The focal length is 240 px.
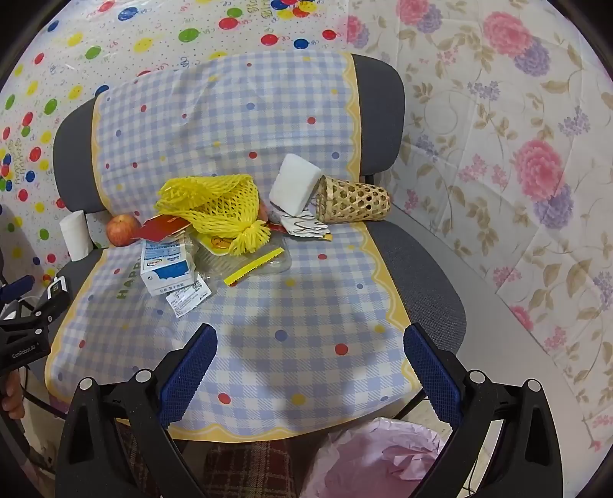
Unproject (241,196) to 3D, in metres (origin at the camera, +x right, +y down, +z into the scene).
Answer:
(-0.099, -0.095, 0.328)

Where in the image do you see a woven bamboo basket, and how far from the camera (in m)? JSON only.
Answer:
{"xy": [356, 201], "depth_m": 0.414}

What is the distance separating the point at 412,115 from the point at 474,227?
0.304 meters

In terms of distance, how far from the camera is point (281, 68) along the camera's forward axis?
336 millimetres

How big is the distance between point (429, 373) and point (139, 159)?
1.707ft

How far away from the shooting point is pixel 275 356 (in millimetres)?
251

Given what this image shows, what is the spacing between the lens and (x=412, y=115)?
0.455m

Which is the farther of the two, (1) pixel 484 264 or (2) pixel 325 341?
(1) pixel 484 264

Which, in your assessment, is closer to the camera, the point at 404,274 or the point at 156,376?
the point at 156,376

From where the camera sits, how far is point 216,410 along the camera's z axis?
220 millimetres

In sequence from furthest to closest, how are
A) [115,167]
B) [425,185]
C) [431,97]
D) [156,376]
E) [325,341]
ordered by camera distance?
[425,185], [431,97], [115,167], [325,341], [156,376]

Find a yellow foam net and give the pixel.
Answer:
(215,203)

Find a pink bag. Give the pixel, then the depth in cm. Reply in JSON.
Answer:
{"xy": [379, 456], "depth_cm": 36.4}

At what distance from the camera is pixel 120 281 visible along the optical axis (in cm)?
32.3

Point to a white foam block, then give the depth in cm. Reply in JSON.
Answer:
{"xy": [295, 184], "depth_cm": 41.4}

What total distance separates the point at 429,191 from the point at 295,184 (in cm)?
33.0

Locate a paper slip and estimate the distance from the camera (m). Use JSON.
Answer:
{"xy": [188, 297], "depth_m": 0.284}

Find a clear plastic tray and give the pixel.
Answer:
(278,264)

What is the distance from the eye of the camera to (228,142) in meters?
0.382

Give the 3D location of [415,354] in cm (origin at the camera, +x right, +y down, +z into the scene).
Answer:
(4.8, 4.2, 9.2)

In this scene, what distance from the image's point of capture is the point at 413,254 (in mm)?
387

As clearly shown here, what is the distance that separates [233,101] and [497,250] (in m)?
0.596

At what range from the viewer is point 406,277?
0.346 metres
